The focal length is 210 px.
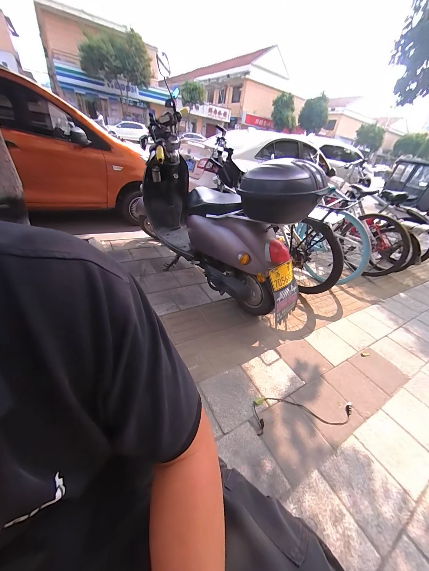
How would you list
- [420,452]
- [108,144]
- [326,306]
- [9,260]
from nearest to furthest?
1. [9,260]
2. [420,452]
3. [326,306]
4. [108,144]

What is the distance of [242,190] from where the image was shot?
2.946ft

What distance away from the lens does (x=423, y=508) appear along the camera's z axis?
2.417 ft

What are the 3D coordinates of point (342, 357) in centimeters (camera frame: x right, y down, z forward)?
(74.2, 42.2, 124.7)

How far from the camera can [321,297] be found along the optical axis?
1.736 meters

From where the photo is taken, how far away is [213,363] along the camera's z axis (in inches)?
43.62

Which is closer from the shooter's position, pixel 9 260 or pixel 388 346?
pixel 9 260

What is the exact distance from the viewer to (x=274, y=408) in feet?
3.164

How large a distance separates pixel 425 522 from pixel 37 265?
1.272 m

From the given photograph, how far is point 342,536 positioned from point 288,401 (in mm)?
414

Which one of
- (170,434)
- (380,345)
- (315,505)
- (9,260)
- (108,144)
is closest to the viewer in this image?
(9,260)

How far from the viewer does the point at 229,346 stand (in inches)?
47.43

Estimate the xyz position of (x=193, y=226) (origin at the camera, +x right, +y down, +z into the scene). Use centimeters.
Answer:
(-13.6, -37.7, 136.6)

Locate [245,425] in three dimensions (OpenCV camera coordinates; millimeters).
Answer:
(128, 579, 885)

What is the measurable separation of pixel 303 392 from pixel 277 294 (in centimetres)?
49.6

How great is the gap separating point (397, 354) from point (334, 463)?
877 millimetres

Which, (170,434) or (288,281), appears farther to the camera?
(288,281)

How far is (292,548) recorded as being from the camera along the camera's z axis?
0.954 ft

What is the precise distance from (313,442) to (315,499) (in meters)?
0.175

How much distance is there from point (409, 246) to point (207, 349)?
213.3 centimetres

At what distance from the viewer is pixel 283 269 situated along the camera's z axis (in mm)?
1128

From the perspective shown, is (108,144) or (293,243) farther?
(108,144)

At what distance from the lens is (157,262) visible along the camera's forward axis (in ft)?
6.111
